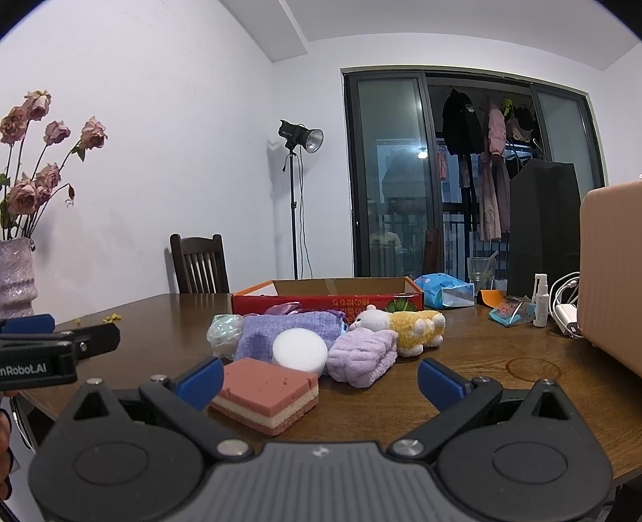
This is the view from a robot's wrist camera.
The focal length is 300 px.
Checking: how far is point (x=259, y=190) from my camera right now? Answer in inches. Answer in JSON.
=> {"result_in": 76.4}
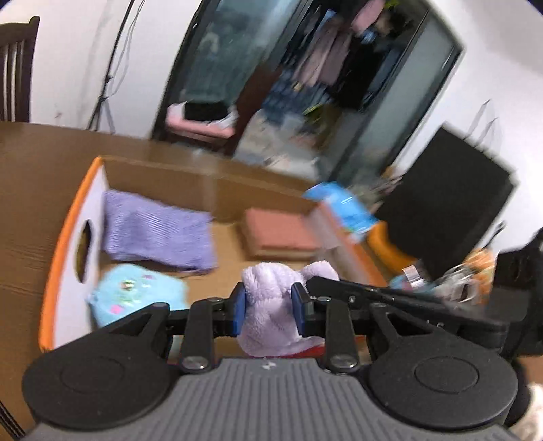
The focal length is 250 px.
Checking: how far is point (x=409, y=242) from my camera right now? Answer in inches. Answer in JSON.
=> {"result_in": 20.3}
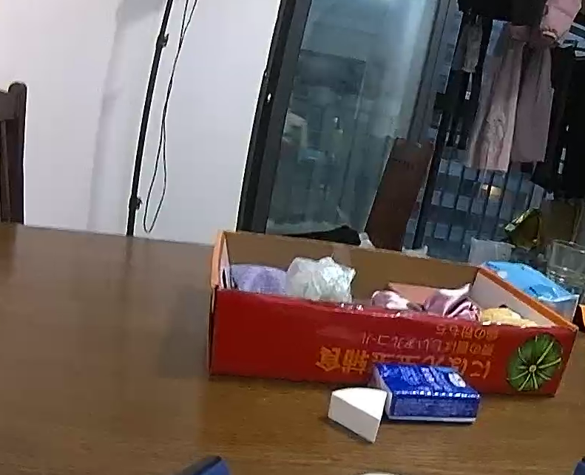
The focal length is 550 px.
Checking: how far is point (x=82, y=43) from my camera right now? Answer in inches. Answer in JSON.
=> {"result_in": 68.3}
